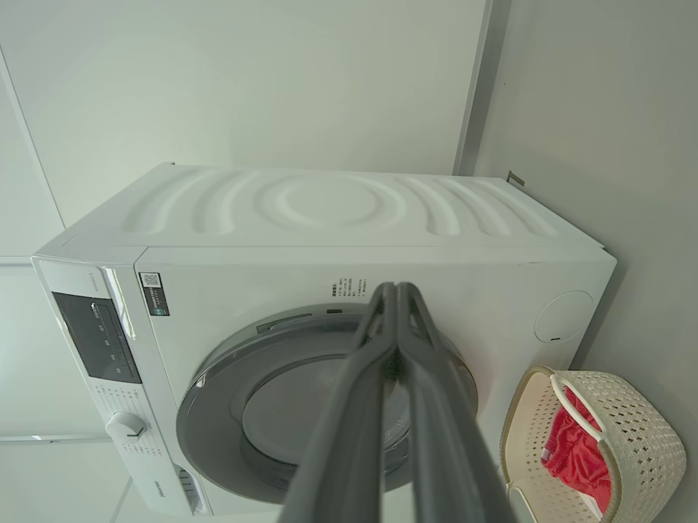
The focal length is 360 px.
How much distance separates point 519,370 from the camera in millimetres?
422

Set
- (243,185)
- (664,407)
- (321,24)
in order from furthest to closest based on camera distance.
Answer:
(321,24), (243,185), (664,407)

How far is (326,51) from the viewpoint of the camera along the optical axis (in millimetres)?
634

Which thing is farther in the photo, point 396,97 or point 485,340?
point 396,97

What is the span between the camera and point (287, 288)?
1.078ft

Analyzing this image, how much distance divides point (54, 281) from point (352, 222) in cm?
26.3

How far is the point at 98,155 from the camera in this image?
67.4 cm

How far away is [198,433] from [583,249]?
17.61 inches

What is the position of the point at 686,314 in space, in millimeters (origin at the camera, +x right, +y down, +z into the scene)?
(309, 49, 298)

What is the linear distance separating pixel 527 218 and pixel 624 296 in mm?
139

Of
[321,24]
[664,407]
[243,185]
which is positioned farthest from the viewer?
[321,24]

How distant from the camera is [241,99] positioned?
652mm

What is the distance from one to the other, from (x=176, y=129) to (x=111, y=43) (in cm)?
15.4

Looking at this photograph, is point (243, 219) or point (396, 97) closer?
point (243, 219)

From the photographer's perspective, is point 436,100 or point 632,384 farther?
point 436,100

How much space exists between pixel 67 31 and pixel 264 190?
0.474 metres

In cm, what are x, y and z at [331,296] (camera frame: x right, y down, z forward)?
(-1.7, 3.2, 33.7)

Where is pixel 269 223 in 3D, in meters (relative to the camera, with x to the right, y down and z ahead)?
(-0.082, -0.039, 0.378)

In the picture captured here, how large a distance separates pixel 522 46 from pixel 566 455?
606 millimetres

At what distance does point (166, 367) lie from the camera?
1.178 ft

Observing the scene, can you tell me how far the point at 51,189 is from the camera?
27.35 inches

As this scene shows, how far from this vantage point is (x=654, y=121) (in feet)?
1.079

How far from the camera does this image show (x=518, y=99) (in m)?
0.576
